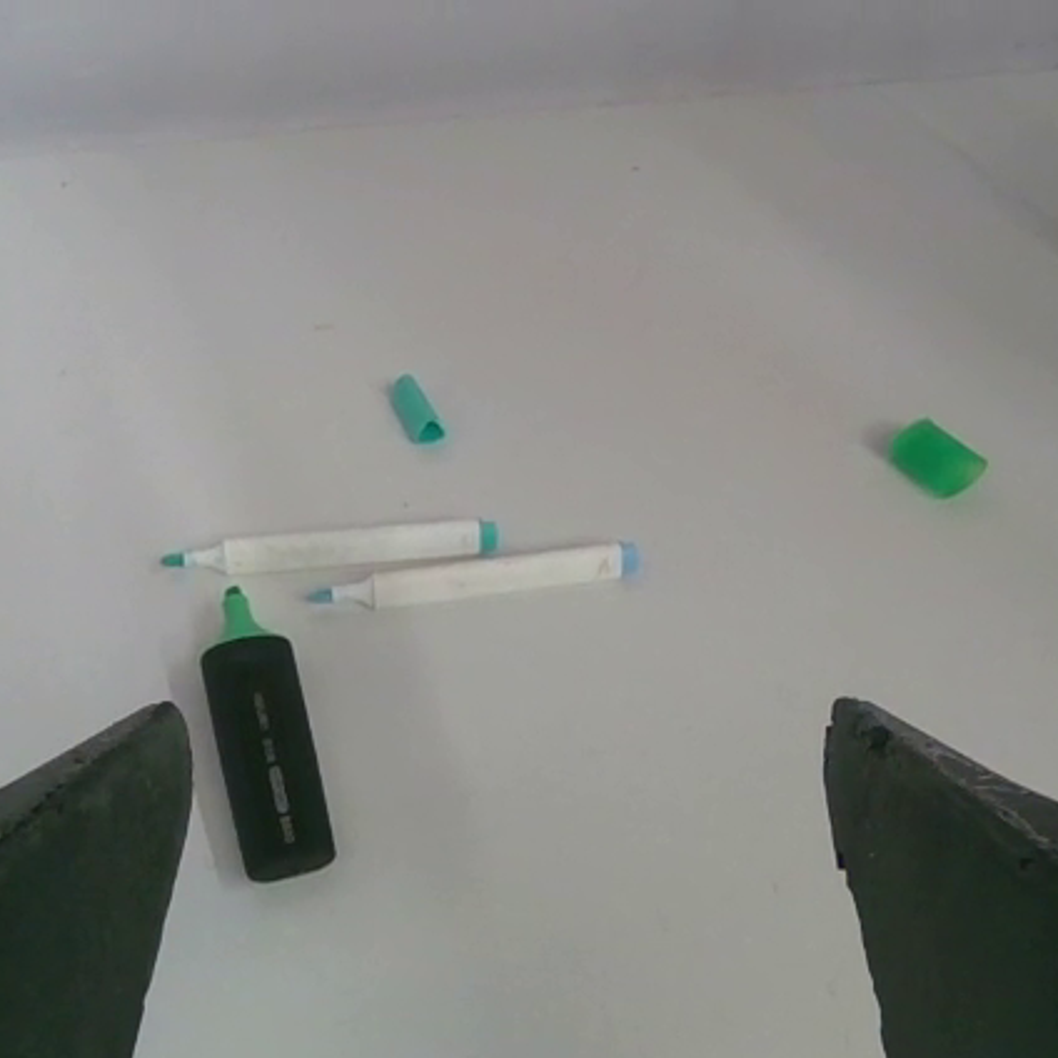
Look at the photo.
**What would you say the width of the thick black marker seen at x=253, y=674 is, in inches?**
1.0 inches

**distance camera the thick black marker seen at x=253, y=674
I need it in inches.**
12.3 inches

